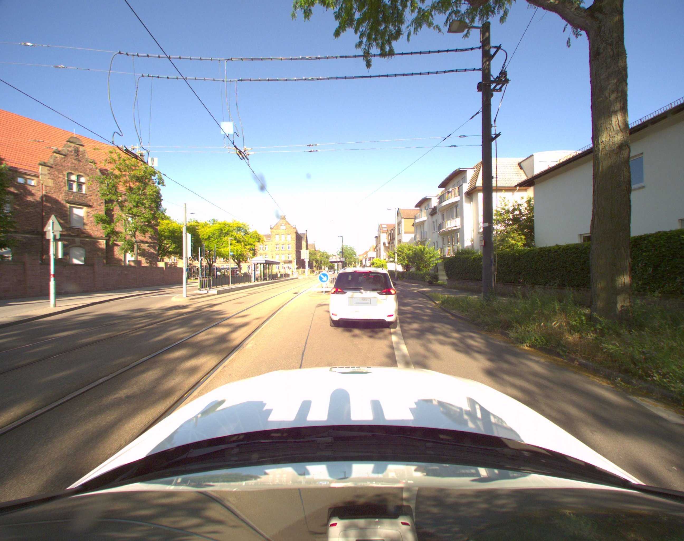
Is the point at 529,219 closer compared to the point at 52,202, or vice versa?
the point at 529,219

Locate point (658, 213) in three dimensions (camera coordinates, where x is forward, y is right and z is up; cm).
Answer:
(1041, 1270, 223)

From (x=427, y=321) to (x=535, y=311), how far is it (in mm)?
2695

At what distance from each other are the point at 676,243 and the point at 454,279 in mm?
11934

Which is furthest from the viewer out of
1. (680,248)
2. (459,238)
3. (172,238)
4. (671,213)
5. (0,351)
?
(172,238)

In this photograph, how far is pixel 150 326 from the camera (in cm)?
755

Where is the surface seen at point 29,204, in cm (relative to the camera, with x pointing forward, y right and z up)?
(2787, -3454, 698)

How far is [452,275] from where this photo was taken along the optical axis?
60.1 ft

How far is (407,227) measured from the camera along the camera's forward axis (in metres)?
49.7

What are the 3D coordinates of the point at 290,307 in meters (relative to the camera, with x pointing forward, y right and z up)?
(10.80, -2.36, -1.61)

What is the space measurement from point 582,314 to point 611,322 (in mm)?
486

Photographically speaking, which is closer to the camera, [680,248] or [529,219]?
[680,248]

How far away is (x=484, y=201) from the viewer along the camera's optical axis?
8652mm

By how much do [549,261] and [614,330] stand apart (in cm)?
643

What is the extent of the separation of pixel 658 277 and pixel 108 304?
2154 cm

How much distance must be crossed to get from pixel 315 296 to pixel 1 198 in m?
19.6

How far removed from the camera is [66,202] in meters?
29.8

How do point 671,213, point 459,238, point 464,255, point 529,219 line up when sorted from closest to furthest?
point 671,213, point 464,255, point 529,219, point 459,238

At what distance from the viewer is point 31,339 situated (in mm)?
6242

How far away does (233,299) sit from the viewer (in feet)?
48.8

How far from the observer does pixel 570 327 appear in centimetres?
481

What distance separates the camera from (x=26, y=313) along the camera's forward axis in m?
9.64

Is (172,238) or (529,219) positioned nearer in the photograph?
(529,219)
